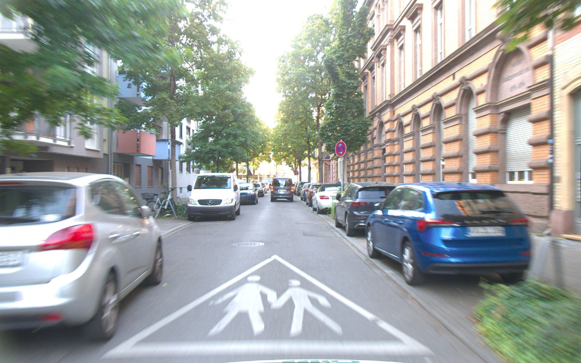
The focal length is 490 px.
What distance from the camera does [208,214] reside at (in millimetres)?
19020

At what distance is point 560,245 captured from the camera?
535cm

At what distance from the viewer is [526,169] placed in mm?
14255

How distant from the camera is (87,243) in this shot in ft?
14.6

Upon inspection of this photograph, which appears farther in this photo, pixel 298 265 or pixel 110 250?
pixel 298 265

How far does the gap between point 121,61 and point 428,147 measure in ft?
58.5

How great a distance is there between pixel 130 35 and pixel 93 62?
0.62m

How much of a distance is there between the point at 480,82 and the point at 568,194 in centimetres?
594

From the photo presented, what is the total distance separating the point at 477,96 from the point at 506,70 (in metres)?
1.63

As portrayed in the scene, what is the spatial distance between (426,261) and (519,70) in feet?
31.9

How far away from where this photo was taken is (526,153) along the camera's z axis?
1421cm

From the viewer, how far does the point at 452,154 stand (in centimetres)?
1871

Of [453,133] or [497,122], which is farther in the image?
[453,133]

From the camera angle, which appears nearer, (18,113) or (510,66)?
(18,113)

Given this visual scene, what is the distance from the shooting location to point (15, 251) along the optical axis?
3864mm

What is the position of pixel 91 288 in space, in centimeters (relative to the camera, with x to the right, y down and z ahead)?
(-179, 92, 430)

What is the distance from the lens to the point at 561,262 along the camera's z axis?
553cm

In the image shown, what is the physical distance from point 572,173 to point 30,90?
446 inches

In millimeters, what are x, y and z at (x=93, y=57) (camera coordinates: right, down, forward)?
(-2680, -1536, 6481)

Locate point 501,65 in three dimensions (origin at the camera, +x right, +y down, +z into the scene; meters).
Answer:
(6.37, -3.34, 15.08)

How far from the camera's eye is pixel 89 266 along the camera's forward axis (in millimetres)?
4377

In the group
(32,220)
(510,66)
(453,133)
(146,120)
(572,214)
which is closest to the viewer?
(32,220)

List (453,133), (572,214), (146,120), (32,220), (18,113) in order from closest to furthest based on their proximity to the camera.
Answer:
1. (32,220)
2. (18,113)
3. (572,214)
4. (453,133)
5. (146,120)
